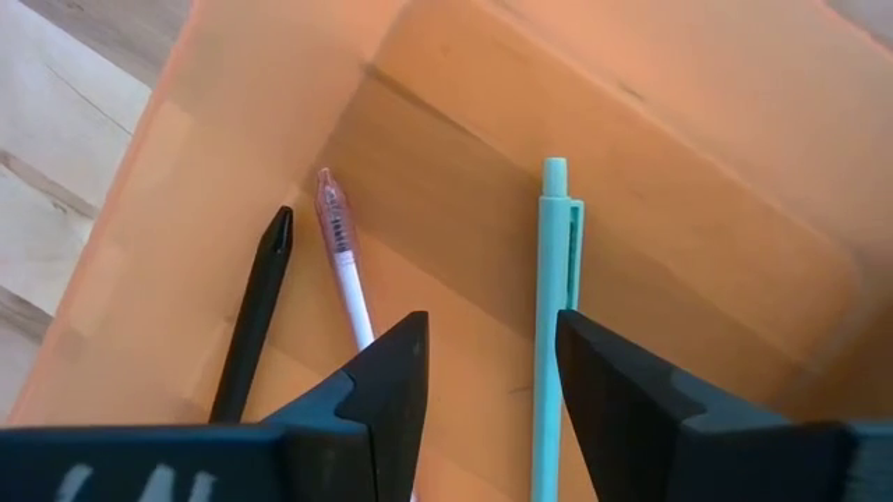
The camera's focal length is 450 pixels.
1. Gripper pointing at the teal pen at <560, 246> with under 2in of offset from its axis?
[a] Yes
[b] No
[a]
